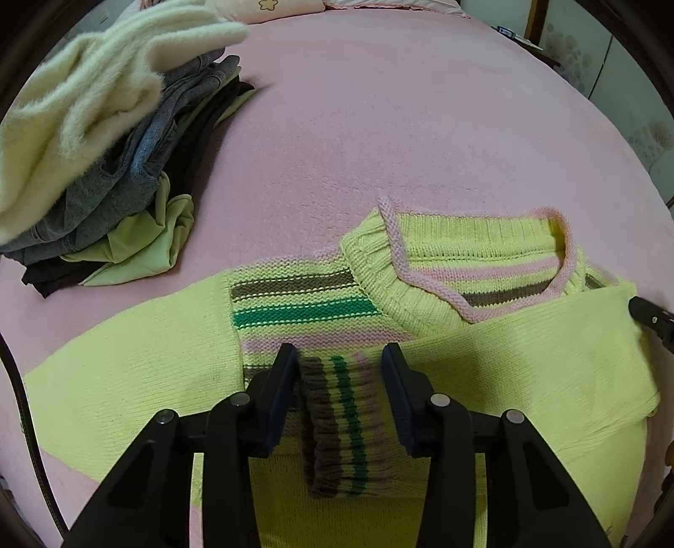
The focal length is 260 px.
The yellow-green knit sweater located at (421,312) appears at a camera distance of 11.6 cm.
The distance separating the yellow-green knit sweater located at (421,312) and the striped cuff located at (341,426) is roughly 6.3 cm.
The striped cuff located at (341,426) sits 9.8 cm from the camera.
